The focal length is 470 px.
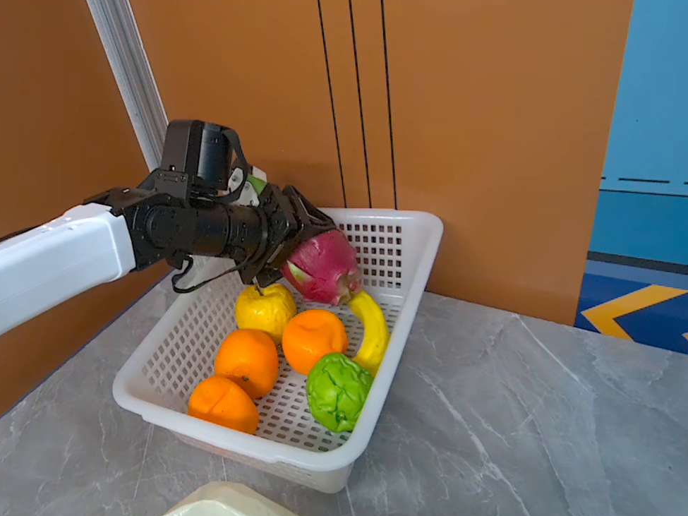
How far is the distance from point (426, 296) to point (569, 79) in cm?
27.0

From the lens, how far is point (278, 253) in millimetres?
543

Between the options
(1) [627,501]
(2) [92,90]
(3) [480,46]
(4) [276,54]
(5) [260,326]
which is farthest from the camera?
(2) [92,90]

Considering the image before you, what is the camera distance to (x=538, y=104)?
1.696 ft

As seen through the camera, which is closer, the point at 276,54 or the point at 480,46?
the point at 480,46

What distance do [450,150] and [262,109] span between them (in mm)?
258

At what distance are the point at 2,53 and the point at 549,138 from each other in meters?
0.65

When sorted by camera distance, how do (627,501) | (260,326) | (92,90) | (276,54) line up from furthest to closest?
(92,90), (276,54), (260,326), (627,501)

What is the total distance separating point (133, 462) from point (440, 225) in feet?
1.43

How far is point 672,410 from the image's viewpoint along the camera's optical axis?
19.52 inches

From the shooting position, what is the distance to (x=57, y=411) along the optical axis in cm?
55.9

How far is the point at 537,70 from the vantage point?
0.50 meters

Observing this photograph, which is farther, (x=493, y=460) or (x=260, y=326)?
(x=260, y=326)

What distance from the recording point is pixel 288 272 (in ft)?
1.89

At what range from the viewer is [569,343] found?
57.3cm

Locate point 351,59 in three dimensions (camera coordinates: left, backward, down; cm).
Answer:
(-0.1, -57.7, -20.7)

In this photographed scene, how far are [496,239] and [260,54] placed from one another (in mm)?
359

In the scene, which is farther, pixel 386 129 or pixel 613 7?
pixel 386 129

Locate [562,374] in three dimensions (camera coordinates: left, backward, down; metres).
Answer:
(-0.212, -0.540, 0.113)

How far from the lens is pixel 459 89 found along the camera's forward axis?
542 mm

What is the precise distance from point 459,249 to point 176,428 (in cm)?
40.2

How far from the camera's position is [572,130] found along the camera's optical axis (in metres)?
0.52

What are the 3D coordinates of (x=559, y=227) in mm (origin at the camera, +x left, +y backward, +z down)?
(-214, -569, -26)
